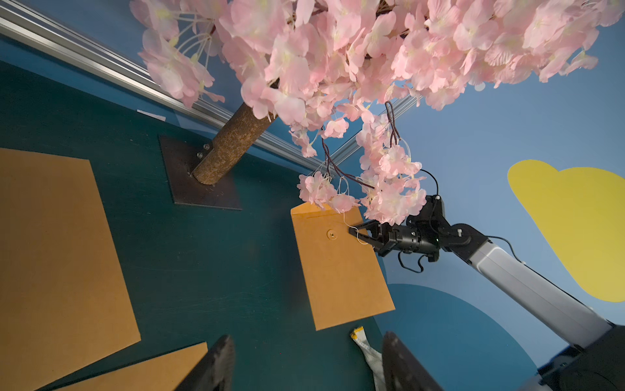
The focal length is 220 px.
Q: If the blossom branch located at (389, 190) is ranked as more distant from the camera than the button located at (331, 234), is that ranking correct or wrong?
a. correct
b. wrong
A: b
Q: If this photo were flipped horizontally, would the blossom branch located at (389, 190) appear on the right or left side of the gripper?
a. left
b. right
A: a
